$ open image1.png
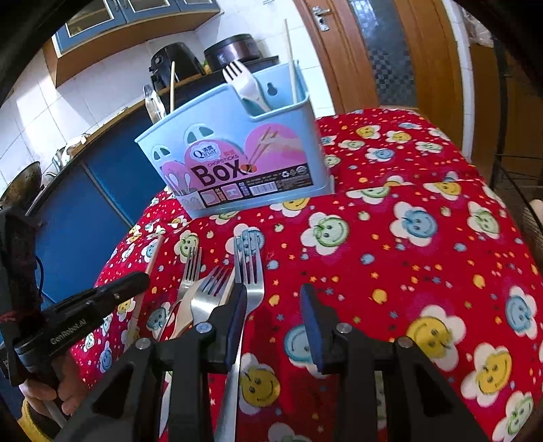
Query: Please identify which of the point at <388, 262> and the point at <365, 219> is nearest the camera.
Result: the point at <388, 262>
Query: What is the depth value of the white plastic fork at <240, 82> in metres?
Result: 0.169 m
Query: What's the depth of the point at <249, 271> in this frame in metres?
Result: 0.171 m
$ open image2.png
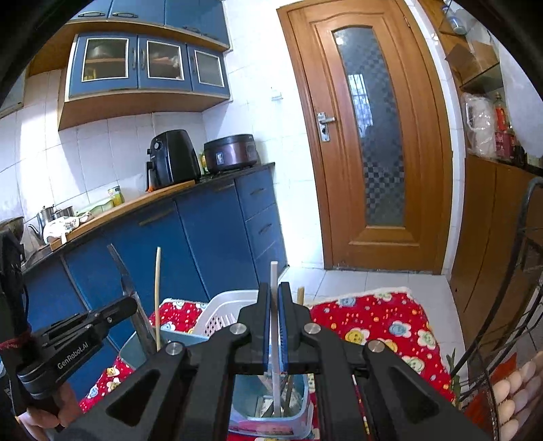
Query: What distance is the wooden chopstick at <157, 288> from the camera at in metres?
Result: 0.206 m
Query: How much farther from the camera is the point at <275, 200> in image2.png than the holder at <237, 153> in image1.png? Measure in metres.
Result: 1.233 m
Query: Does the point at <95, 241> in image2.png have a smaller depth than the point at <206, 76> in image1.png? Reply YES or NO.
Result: YES
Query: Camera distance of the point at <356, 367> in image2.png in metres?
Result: 0.062 m
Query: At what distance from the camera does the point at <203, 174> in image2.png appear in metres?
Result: 1.210 m
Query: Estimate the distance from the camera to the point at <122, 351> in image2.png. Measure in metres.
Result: 0.158 m
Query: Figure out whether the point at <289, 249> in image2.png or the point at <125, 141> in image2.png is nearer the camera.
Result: the point at <125, 141> in image2.png
